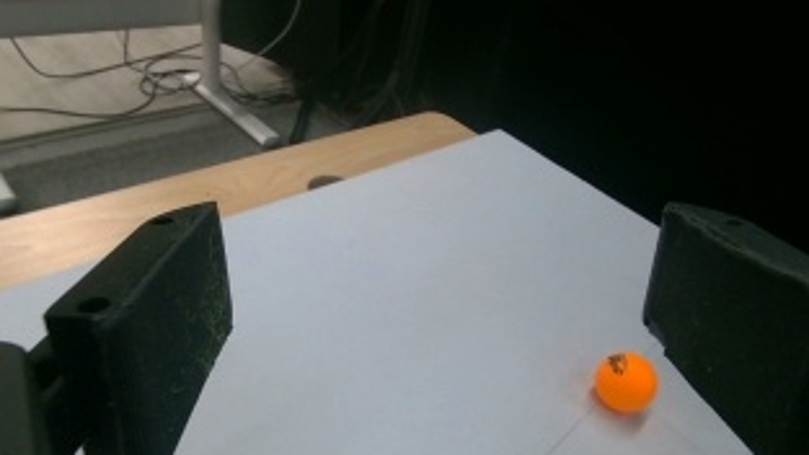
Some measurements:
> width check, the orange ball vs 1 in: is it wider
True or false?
True
